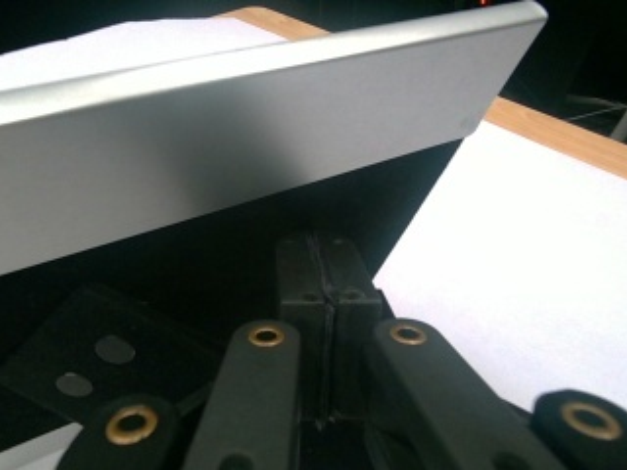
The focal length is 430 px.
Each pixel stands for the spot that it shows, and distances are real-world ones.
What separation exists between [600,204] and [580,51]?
1377 millimetres

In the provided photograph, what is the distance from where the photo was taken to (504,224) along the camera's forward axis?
10.82 inches

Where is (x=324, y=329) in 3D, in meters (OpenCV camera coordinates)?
(0.002, 0.018, 0.079)

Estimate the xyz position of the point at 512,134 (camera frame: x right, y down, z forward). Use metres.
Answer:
(0.156, -0.080, 0.352)

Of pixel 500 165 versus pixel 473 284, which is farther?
pixel 500 165

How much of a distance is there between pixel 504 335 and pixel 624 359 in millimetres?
53

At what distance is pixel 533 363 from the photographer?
206mm

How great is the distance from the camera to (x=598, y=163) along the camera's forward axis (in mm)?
357

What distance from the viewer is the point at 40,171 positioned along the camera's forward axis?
7.0 cm

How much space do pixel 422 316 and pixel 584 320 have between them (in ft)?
0.270

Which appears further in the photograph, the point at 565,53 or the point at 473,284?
the point at 565,53

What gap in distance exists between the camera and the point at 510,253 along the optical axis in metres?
0.257

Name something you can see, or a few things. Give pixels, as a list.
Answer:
- dark stand (85, 357)

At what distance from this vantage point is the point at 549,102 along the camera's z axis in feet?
4.973

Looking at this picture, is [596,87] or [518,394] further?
[596,87]

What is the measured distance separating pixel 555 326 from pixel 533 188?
11.4cm

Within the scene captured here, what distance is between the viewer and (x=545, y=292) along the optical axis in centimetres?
23.7

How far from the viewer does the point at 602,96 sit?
62.34 inches
